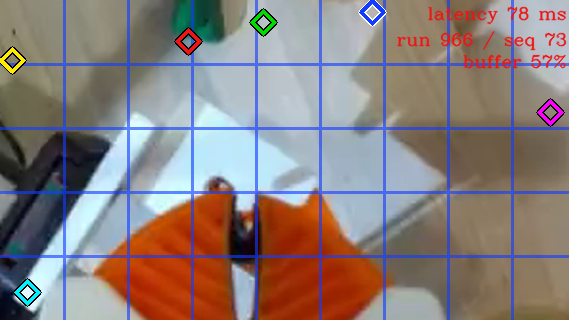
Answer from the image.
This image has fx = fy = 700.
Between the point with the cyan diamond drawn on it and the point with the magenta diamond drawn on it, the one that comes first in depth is the point with the cyan diamond drawn on it.
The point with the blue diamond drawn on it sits 41.0 centimeters from the camera.
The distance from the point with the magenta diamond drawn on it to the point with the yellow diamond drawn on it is 31.9 centimeters.
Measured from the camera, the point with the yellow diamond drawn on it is 42.6 centimeters away.
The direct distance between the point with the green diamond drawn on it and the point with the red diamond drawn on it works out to 4.6 centimeters.
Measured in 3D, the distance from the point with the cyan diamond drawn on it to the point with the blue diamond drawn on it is 26.6 centimeters.
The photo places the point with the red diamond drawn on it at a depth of 41.7 centimeters.
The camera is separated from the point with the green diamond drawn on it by 41.4 centimeters.
